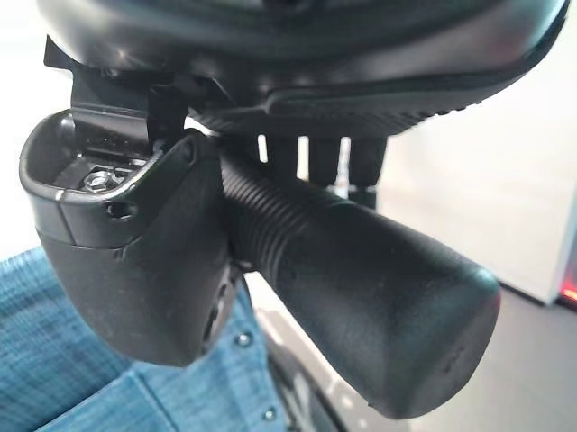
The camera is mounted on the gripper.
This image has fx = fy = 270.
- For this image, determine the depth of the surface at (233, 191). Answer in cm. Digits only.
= 9.4
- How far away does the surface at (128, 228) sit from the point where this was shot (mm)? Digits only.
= 58
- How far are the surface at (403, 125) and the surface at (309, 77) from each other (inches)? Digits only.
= 1.3
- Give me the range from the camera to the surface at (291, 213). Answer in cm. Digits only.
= 8.1
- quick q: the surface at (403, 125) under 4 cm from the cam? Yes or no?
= no
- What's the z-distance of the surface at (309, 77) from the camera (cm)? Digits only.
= 5.3
